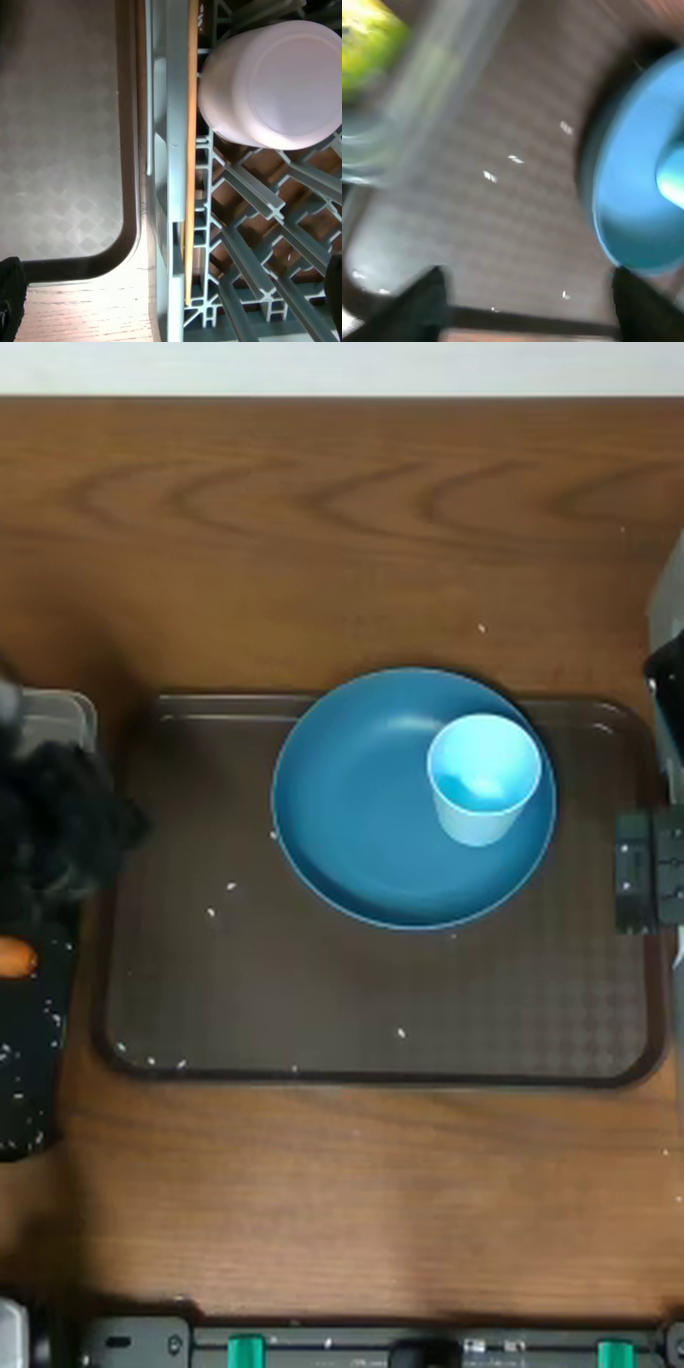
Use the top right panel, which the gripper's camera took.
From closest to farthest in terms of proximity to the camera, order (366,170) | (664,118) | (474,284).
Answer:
(366,170) → (474,284) → (664,118)

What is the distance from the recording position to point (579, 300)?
33.0 centimetres

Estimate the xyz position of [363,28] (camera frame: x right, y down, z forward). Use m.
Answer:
(-0.081, -0.077, 0.170)

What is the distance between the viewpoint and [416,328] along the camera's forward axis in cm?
7.5

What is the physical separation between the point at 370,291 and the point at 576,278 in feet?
0.634

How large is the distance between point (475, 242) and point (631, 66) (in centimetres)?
19.9

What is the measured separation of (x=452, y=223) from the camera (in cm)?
23.6

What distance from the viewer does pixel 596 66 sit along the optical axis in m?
0.247

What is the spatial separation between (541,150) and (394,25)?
0.134 m

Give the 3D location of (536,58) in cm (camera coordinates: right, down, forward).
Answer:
(1.7, -8.1, 22.3)

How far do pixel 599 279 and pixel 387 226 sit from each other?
0.752 ft

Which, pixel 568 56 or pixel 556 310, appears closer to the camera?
pixel 568 56

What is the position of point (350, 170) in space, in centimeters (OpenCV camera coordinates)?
(-5.7, 0.0, 11.0)

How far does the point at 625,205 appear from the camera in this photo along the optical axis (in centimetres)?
31.2

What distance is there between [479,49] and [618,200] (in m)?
0.196

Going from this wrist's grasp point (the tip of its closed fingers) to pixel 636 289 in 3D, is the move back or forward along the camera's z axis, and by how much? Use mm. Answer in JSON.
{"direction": "back", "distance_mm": 22}

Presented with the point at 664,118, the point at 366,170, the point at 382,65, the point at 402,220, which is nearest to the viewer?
the point at 366,170

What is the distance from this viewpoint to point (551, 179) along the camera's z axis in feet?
0.862

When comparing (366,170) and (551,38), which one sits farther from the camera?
(551,38)

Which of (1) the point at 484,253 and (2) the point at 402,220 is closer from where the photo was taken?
(2) the point at 402,220

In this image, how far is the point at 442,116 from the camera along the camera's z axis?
0.208 metres

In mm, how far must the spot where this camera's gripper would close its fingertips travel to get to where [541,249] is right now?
193

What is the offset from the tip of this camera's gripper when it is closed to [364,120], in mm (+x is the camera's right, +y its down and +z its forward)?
(-79, -60, 64)

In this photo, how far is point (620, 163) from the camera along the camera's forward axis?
291 mm

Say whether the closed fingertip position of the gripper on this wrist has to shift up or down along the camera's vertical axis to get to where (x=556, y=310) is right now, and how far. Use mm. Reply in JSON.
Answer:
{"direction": "down", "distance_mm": 111}

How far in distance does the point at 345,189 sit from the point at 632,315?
18.2cm

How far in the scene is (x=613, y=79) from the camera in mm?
258
